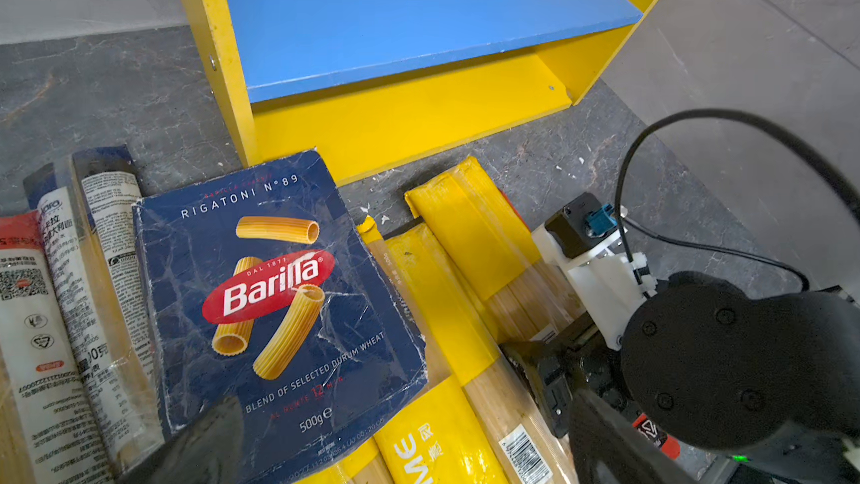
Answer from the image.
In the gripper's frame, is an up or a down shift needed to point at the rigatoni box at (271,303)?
Down.
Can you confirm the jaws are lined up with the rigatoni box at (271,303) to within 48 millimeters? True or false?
False.
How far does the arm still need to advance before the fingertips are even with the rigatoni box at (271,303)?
118 millimeters.
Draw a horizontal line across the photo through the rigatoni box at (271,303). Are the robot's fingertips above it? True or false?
False.
